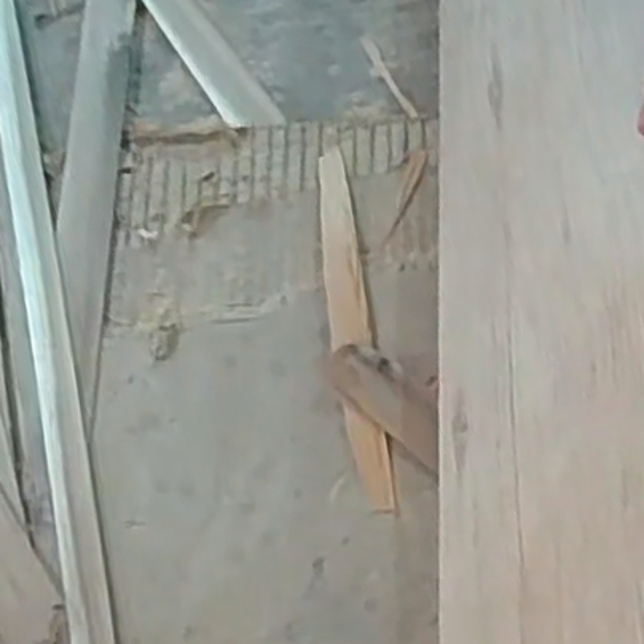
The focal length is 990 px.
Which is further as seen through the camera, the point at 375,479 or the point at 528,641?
the point at 375,479

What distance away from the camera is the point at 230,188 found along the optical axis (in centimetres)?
44.8

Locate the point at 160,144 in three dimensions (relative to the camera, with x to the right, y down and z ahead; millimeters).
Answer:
(-72, -79, 464)

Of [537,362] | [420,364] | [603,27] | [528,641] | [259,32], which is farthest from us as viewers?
[259,32]

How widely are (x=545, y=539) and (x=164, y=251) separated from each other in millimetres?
218

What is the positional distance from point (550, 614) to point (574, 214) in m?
0.134

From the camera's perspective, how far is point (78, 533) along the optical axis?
0.374 m

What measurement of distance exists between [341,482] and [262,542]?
3.7 cm

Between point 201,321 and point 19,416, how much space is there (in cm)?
8.0

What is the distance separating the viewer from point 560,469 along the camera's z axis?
0.972 feet

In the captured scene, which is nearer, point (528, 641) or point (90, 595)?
point (528, 641)

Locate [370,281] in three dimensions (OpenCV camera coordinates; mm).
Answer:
(21, -17, 415)

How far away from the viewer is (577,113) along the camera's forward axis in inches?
13.62

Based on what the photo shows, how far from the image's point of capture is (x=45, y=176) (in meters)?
0.461

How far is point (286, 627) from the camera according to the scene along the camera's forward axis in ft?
1.151

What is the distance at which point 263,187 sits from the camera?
0.447m

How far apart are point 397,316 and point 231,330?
0.223ft

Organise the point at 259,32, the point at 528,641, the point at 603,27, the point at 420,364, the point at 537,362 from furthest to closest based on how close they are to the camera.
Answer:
the point at 259,32, the point at 420,364, the point at 603,27, the point at 537,362, the point at 528,641

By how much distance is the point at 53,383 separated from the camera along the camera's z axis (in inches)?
15.98

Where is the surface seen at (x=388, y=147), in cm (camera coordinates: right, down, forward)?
(3.0, -7.7, 44.7)

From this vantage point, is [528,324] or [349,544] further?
[349,544]

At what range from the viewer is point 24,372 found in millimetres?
408

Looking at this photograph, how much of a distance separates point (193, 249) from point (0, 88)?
5.25 inches
